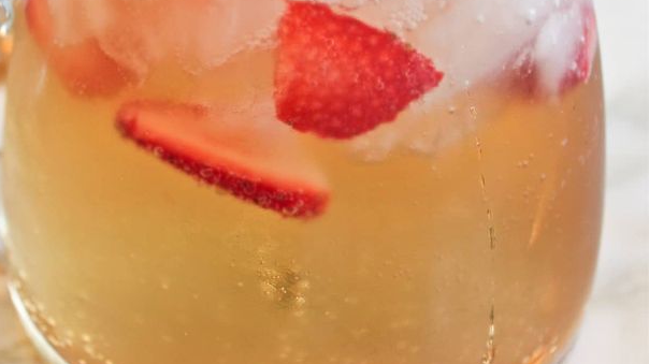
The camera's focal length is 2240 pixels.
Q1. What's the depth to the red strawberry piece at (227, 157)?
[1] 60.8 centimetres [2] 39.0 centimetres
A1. [2]

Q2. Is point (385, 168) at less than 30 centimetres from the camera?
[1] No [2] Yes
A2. [1]

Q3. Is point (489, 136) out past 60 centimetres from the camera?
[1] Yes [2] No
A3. [2]

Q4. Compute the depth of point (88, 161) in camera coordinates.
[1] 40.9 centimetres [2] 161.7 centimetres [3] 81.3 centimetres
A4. [1]

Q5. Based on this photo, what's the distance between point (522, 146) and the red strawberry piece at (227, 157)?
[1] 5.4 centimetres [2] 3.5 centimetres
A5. [1]

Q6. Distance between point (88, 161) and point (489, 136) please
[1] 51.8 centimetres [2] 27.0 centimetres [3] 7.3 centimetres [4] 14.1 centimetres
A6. [3]

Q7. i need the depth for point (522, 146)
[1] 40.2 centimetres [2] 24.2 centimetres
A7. [1]

